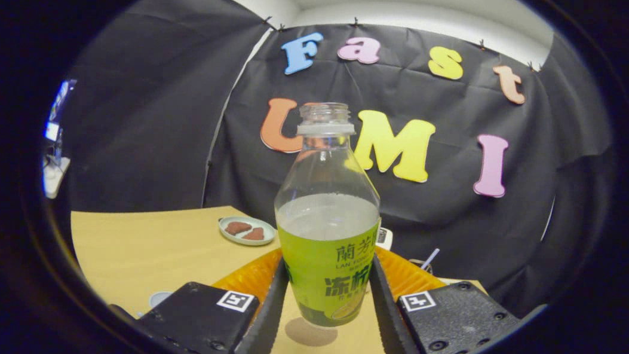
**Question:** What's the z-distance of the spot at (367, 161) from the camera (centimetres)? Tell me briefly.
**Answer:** 73.0 cm, roughly.

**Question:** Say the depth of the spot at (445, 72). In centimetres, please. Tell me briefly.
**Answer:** Looks like 63.2 cm.

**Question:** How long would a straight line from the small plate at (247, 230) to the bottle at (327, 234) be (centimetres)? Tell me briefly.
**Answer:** It's about 64.3 cm.

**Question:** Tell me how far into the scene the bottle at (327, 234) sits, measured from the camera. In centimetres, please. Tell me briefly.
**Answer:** I'd estimate 9.4 cm.

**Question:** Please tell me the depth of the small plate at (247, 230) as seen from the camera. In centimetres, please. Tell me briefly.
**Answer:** 65.3 cm from the camera.

